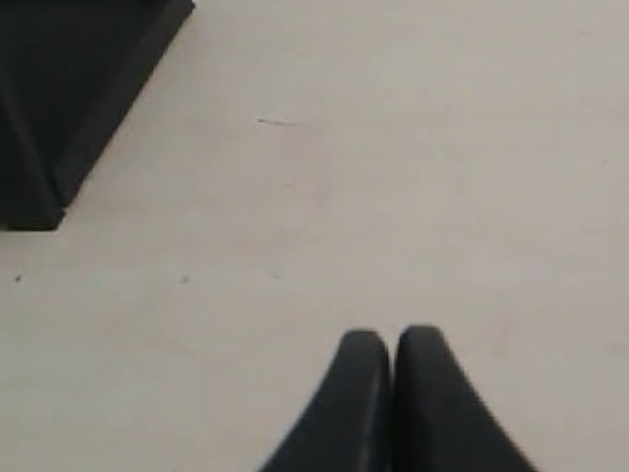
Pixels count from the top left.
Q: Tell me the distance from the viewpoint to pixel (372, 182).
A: Approximately 0.43m
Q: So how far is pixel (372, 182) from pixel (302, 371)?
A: Approximately 0.11m
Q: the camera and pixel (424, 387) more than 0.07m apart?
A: Yes
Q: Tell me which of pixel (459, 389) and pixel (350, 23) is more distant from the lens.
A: Pixel (350, 23)
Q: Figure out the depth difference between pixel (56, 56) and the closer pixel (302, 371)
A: Approximately 0.18m
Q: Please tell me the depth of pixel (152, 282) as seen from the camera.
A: Approximately 0.40m
